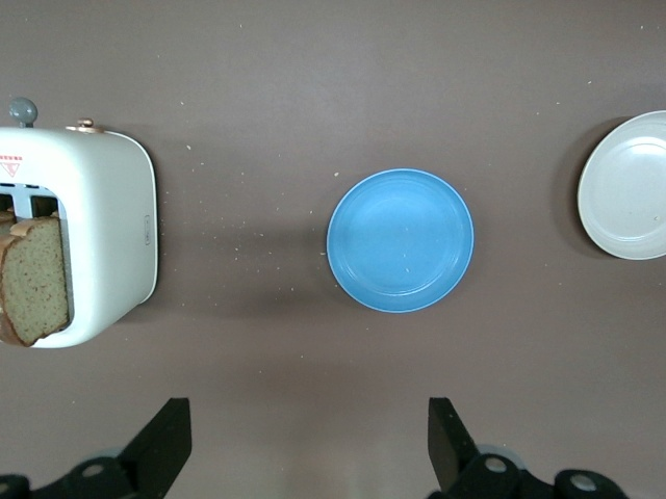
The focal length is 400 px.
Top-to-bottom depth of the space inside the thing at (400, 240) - 1.5 centimeters
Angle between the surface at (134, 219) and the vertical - 0 degrees
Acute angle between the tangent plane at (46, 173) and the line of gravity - 88 degrees
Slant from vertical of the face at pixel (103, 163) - 1 degree
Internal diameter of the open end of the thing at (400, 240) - 18.8 centimeters
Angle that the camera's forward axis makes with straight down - 14 degrees
